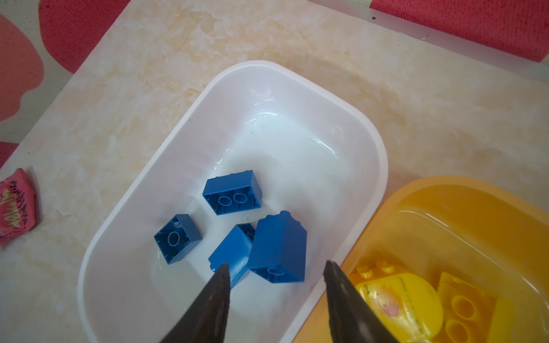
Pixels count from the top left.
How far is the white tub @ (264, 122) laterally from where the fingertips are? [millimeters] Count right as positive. -13
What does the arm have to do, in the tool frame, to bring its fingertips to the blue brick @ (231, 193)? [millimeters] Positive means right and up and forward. (-43, -21, 94)
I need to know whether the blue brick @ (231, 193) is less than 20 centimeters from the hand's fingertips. yes
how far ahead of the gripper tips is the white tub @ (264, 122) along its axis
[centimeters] 15.6
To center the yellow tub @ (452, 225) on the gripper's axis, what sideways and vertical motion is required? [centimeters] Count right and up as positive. (14.8, -2.8)
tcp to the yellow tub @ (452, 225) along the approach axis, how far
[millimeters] 58
